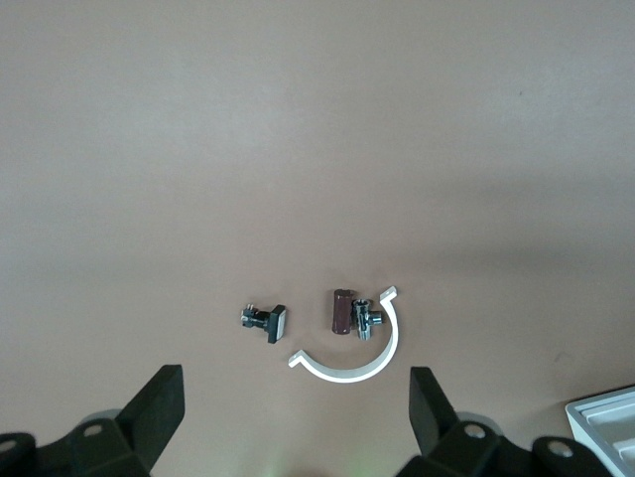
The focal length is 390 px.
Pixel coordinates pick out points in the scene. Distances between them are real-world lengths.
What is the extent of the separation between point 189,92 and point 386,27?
0.273m

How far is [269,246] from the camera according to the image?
22.19 inches

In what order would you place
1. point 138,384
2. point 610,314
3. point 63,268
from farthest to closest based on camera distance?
point 138,384 → point 63,268 → point 610,314

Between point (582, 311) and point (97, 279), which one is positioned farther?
point (97, 279)

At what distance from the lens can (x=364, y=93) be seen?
0.503 metres

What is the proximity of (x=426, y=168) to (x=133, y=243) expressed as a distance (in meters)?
0.442

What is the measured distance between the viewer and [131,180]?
0.555m

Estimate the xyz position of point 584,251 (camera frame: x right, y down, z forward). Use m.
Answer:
(0.368, 0.013, 0.531)

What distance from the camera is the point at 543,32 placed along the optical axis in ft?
1.544

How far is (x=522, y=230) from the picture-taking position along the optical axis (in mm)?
530

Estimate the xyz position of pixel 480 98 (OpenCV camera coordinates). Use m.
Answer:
(0.207, -0.186, 0.494)

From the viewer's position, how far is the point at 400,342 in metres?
0.583

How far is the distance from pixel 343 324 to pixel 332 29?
39.5 cm

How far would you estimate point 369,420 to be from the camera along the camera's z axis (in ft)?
2.036

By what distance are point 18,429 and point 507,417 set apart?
2.744 ft

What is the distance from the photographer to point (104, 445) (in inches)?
3.84

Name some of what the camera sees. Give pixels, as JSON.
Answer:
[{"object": "white ring", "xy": [345, 377]}]

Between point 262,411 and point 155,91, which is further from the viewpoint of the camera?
point 262,411
